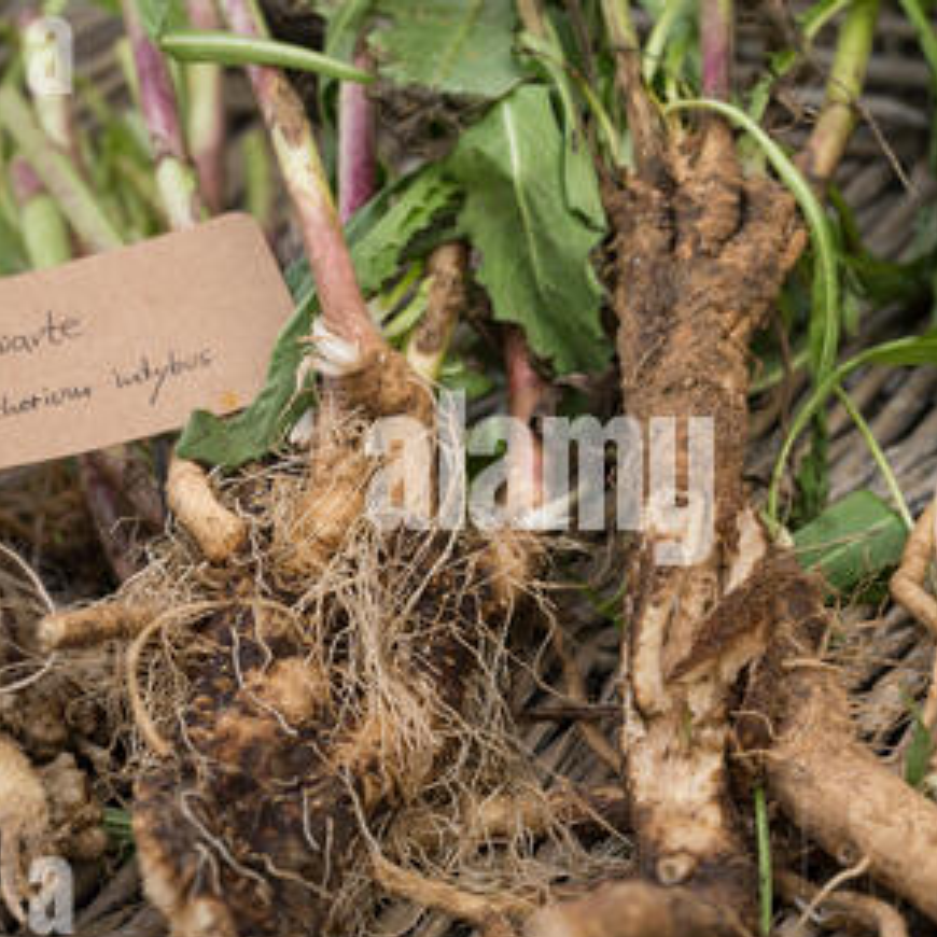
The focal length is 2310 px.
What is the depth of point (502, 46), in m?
0.57
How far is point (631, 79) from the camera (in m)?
0.56
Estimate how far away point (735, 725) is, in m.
0.50
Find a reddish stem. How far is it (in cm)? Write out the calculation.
Position in the image: (357, 143)
Edge pixels: (347, 221), (360, 53)
Span in pixels = sqrt((360 - 347)^2 + (221 - 53)^2) = 169 px
Actual span: about 4.3 cm
Depth = focal length * actual span / span in pixels = 2310 * 4.3 / 169 = 58.8 cm
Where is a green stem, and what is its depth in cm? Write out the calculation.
Position in the image: (822, 285)
Edge pixels: (738, 108), (780, 521)
Span in pixels = sqrt((780 - 738)^2 + (521 - 108)^2) = 415 px
Actual span: about 10.1 cm
Depth = focal length * actual span / span in pixels = 2310 * 10.1 / 415 = 56.2 cm
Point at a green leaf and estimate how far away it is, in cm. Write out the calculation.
Position in the image: (373, 269)
Edge pixels: (208, 463), (437, 169)
Span in pixels = sqrt((437 - 208)^2 + (463 - 169)^2) = 373 px
Actual span: about 9.0 cm
Depth = focal length * actual span / span in pixels = 2310 * 9.0 / 373 = 55.7 cm
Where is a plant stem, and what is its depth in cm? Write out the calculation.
Position in the image: (256, 53)
Edge pixels: (163, 37), (376, 79)
Span in pixels = sqrt((376 - 163)^2 + (79 - 37)^2) = 217 px
Actual span: about 5.2 cm
Depth = focal length * actual span / span in pixels = 2310 * 5.2 / 217 = 55.4 cm
